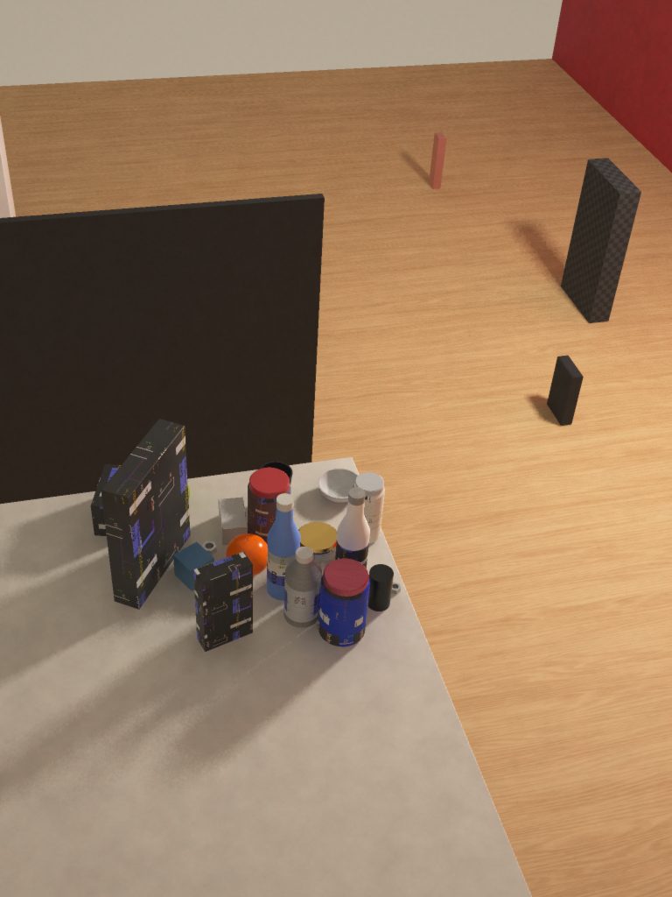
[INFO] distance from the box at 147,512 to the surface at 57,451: 0.8m
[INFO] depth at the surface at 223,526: 2.1m
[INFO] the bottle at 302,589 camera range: 1.9m
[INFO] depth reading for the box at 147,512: 1.9m
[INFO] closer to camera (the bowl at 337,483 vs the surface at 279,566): The surface at 279,566
